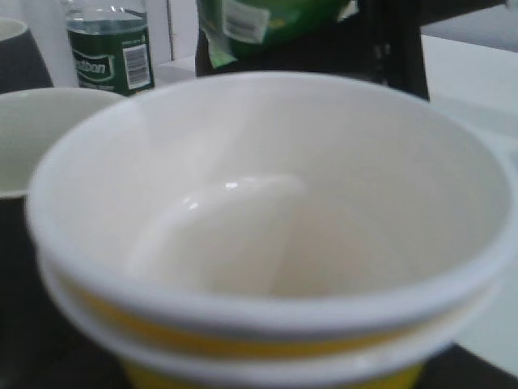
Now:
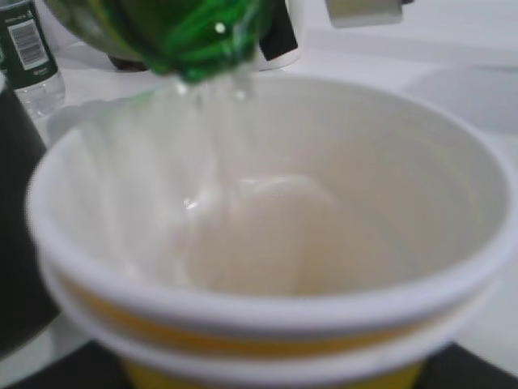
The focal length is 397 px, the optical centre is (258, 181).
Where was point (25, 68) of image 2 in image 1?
[129, 87]
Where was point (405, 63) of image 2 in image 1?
[494, 135]
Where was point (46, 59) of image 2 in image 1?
[148, 81]
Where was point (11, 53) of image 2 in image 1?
[120, 72]
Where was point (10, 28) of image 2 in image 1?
[124, 50]
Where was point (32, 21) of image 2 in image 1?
[144, 45]
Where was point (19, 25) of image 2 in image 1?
[132, 48]
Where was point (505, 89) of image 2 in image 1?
out of view
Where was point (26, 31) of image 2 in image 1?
[137, 54]
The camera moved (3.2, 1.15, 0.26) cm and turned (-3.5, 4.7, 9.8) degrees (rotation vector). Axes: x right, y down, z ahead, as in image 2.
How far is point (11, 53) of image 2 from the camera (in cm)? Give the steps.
In image 1: (120, 72)
Lens distortion: small
Without the rotation = (120, 72) rotated by (3.5, -4.7, -9.8) degrees = (60, 71)
Disparity in x = 60 − 11 = 49 px
Pixels from centre = 60 − 258 = -198 px
Depth = (focal length × move right − pixels from centre × move ahead) / disparity = (397 × 3.2 − (-198) × 0.26) / 49 = (1270.4 − (-51.48)) / 49 = 1321.88 / 49 = 27.0 cm
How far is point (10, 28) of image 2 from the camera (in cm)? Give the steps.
In image 1: (124, 50)
Lens distortion: small
Without the rotation = (124, 50) rotated by (3.5, -4.7, -9.8) degrees = (59, 47)
Disparity in x = 59 − 10 = 49 px
Pixels from centre = 59 − 258 = -199 px
Depth = (focal length × move right − pixels from centre × move ahead) / disparity = (397 × 3.2 − (-199) × 0.26) / 49 = (1270.4 − (-51.74)) / 49 = 1322.14 / 49 = 27.0 cm
